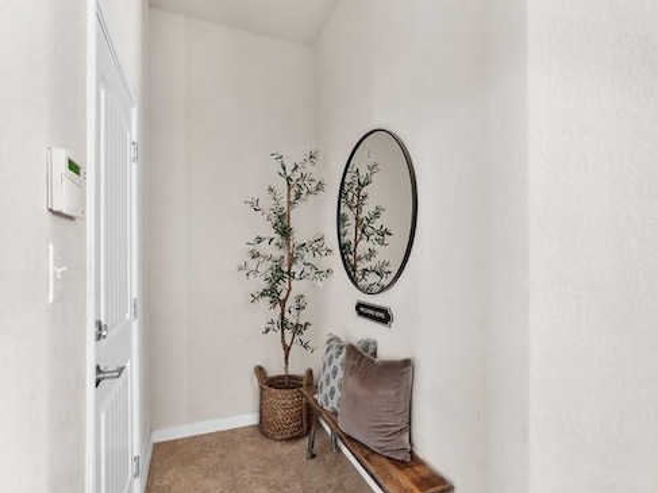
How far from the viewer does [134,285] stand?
2.06 meters

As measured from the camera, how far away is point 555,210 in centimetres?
117

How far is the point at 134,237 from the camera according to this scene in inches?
82.4

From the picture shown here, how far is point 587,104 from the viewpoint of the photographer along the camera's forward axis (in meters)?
1.14

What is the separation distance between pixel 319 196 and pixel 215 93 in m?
1.09

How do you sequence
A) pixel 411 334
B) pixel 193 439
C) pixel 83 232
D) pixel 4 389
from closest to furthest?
1. pixel 4 389
2. pixel 83 232
3. pixel 411 334
4. pixel 193 439

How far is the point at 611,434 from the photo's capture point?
1080 mm

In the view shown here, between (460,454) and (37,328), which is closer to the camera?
(37,328)

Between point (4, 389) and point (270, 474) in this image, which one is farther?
point (270, 474)

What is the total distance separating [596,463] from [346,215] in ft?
6.07

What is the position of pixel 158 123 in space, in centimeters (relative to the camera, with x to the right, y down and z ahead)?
(-120, -87, 286)

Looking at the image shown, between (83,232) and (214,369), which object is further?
(214,369)

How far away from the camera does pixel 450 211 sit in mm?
1597

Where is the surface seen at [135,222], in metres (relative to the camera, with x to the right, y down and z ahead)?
(-1.02, -0.13, 2.12)

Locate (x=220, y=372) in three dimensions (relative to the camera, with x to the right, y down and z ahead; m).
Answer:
(-0.81, 0.95, 2.99)

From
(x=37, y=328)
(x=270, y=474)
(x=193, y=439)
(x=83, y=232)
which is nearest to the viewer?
(x=37, y=328)

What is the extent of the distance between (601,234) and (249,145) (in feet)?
8.35

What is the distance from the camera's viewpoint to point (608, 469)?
1.08 metres

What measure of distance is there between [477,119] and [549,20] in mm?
354

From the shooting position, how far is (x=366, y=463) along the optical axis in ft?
5.57

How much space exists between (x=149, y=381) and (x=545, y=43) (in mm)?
2847

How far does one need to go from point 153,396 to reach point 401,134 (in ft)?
7.92

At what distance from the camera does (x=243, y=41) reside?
3.13 meters
